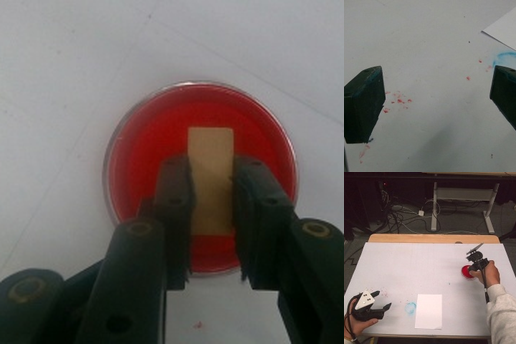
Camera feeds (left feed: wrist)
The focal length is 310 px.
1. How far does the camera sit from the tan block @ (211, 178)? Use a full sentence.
The distance between the lens and the tan block @ (211, 178) is 95mm.
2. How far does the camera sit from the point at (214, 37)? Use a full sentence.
The distance between the lens and the point at (214, 37) is 147mm.
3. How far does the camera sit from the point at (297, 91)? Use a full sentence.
The distance between the lens and the point at (297, 91) is 148mm.
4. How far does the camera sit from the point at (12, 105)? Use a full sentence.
The distance between the lens and the point at (12, 105) is 138mm.
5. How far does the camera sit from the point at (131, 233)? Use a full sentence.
The distance between the lens and the point at (131, 233) is 72mm.
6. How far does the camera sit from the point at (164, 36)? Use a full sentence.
The distance between the lens and the point at (164, 36) is 146mm.
